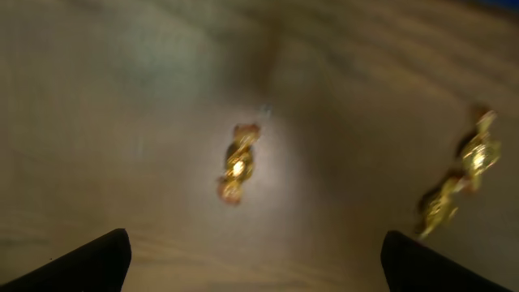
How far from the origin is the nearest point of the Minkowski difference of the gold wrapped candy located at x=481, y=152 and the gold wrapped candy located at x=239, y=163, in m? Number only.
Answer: 0.139
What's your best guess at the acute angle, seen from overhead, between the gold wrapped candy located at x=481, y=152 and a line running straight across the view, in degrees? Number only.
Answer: 67
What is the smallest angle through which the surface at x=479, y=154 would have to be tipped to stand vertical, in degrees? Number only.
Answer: 88
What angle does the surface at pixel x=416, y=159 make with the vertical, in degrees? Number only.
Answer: 90
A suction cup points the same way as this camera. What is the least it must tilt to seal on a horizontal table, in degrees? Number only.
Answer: 19
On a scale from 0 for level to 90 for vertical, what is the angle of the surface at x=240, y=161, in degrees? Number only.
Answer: 1
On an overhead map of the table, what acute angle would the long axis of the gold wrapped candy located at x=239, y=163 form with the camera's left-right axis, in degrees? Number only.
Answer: 75
